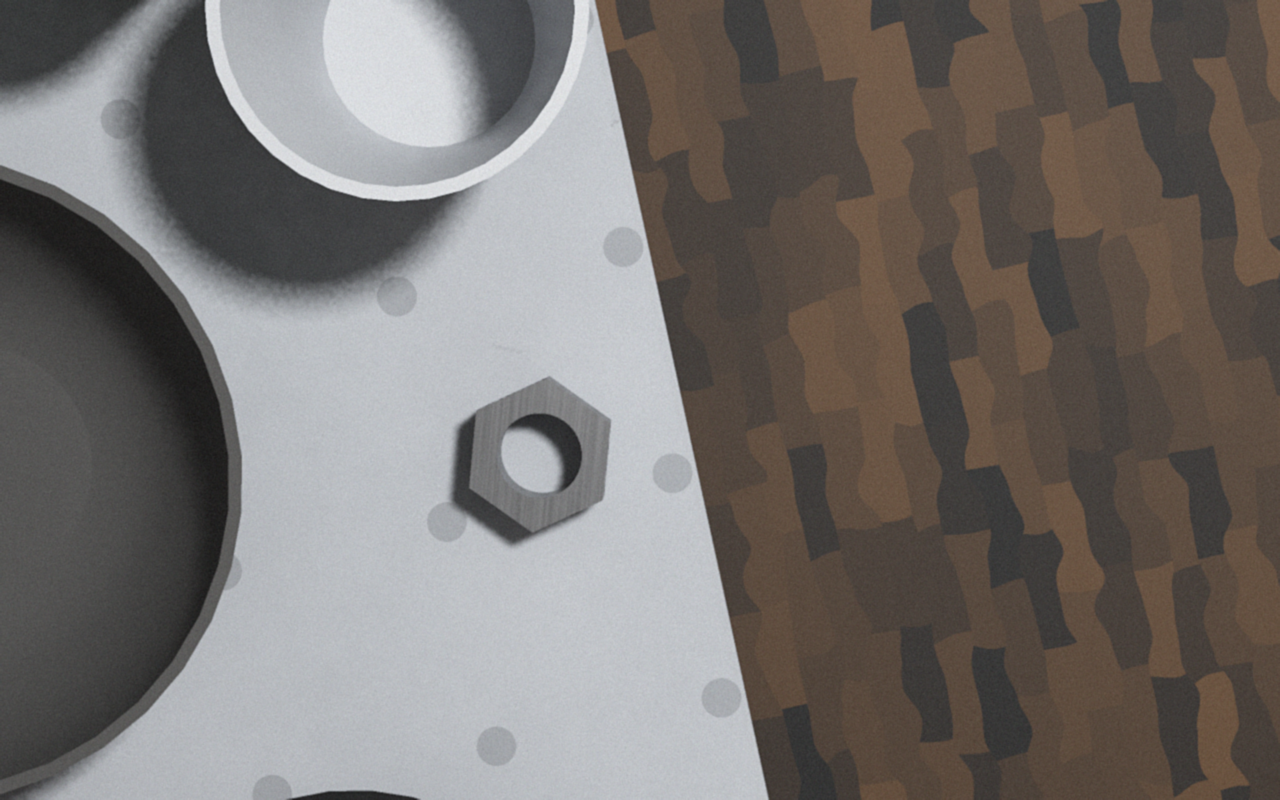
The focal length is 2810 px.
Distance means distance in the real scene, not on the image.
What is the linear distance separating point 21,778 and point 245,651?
7.3cm

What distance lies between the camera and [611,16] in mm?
1449

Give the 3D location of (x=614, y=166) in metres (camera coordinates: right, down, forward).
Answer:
(-0.006, -0.057, 0.684)

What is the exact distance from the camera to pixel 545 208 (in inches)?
26.94

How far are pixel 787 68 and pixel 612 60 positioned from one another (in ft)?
0.30

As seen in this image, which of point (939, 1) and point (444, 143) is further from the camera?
point (939, 1)

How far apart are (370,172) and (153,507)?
4.41 inches

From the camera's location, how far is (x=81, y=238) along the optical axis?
2.140ft

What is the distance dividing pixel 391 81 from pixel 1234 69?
33.67 inches

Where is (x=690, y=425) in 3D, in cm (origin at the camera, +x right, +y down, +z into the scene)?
(2.6, 1.3, 145.7)

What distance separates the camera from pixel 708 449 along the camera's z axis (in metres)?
1.46

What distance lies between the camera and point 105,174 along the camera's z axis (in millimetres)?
685

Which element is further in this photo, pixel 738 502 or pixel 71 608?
pixel 738 502

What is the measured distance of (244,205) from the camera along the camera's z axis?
26.97 inches

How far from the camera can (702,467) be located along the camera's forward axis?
1.46 metres

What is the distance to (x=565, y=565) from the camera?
688mm

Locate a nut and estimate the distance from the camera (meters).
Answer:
[518, 497], 0.670 meters
